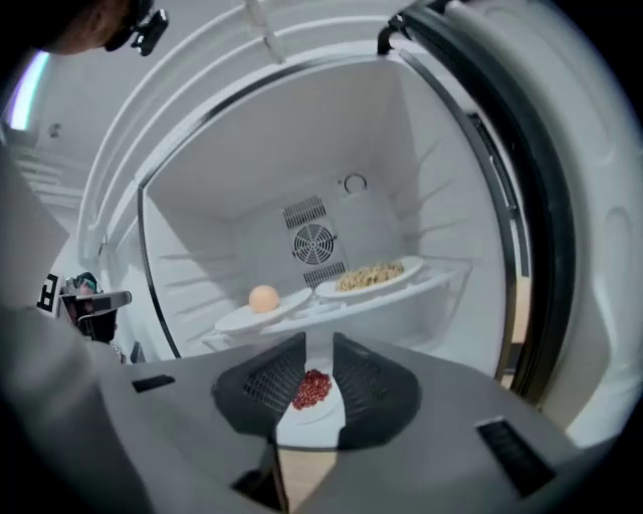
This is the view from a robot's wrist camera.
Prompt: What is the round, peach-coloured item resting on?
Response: A white plate

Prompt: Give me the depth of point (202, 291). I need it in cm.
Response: 20.6 cm.

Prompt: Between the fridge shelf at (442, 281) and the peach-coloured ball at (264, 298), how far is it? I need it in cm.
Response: 22.2 cm.

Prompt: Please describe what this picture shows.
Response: A gripper holds a white plate of small red pieces in front of an open, white, fridge-like compartment, in which two other plates of items rest on a shelf.

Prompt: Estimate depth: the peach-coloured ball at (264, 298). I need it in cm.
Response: 20.9 cm.

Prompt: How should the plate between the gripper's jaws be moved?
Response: It should be kept level and moved slowly so that nothing spills from it.

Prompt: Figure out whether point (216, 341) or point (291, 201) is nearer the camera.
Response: Point (216, 341).

